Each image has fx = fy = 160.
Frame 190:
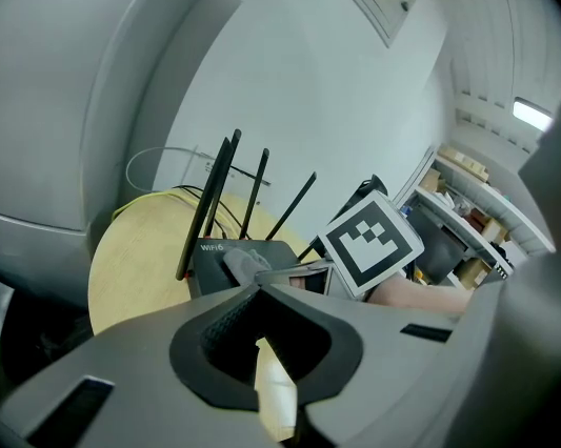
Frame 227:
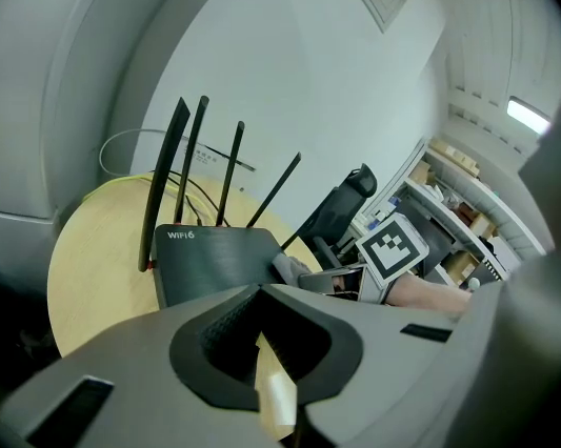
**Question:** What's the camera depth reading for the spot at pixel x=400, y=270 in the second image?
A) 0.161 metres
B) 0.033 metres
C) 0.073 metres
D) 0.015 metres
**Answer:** A) 0.161 metres

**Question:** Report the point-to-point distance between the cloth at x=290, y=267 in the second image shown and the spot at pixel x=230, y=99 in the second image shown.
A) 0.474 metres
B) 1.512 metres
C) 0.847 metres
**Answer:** A) 0.474 metres

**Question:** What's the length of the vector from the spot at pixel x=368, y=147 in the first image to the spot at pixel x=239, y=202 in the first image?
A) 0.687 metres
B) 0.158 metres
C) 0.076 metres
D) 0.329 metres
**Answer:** A) 0.687 metres

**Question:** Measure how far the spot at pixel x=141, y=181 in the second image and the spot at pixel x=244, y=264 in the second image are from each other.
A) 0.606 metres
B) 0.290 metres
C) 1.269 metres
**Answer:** B) 0.290 metres

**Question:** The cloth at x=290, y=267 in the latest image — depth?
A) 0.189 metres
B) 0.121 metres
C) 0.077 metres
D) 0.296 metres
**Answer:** D) 0.296 metres

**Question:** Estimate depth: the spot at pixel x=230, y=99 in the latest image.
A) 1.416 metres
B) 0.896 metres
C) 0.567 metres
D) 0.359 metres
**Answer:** D) 0.359 metres

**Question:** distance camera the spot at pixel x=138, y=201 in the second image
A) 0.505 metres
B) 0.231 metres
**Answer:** B) 0.231 metres

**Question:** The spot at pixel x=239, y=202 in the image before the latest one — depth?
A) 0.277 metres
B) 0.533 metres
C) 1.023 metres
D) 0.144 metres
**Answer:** B) 0.533 metres

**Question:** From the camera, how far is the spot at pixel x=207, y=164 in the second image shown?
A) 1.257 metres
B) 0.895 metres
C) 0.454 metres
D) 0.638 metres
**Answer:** C) 0.454 metres

